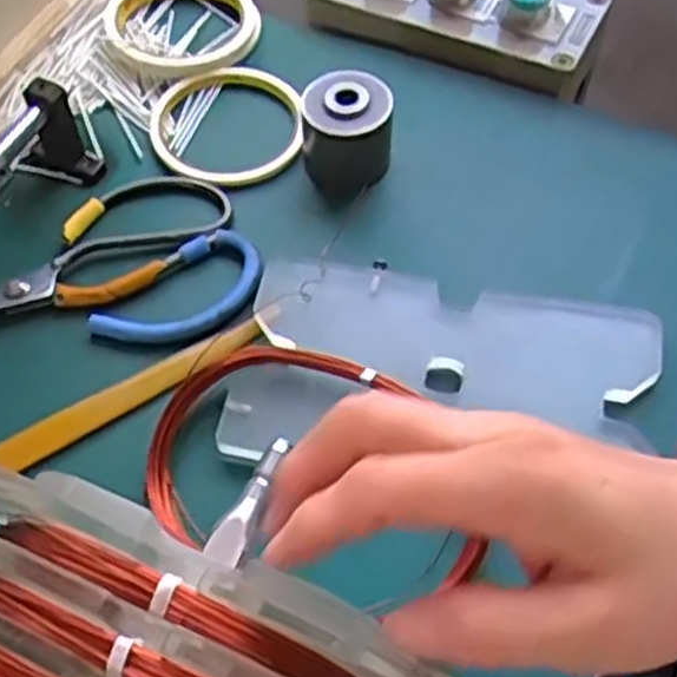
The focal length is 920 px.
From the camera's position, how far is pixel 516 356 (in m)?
0.438

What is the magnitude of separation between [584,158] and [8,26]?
347 mm

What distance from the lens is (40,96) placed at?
18.64 inches

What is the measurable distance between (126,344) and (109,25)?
0.226 meters

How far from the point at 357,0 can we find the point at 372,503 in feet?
1.431

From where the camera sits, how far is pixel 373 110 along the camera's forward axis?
478 mm

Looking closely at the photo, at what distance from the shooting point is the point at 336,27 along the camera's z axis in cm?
58.9

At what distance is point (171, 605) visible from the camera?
264 mm

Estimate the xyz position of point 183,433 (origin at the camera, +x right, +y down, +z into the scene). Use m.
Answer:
(-0.073, 0.045, 0.428)

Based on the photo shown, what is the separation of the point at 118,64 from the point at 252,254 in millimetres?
172

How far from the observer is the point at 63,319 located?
1.502 feet

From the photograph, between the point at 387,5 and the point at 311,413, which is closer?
the point at 311,413

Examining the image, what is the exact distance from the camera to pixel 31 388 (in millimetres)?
451

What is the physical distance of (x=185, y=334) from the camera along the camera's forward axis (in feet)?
1.474

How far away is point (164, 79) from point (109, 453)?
24.7cm

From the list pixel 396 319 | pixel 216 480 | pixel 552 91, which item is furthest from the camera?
pixel 552 91

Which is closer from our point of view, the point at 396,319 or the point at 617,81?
the point at 396,319

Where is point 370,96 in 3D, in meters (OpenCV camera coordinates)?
(0.017, -0.125, 0.485)

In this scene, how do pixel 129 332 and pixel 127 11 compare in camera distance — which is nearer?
pixel 129 332

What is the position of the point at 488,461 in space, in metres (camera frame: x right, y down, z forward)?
(0.036, 0.030, 0.222)

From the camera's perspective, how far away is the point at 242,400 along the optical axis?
42.2cm

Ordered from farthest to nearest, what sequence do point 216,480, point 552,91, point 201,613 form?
point 552,91
point 216,480
point 201,613
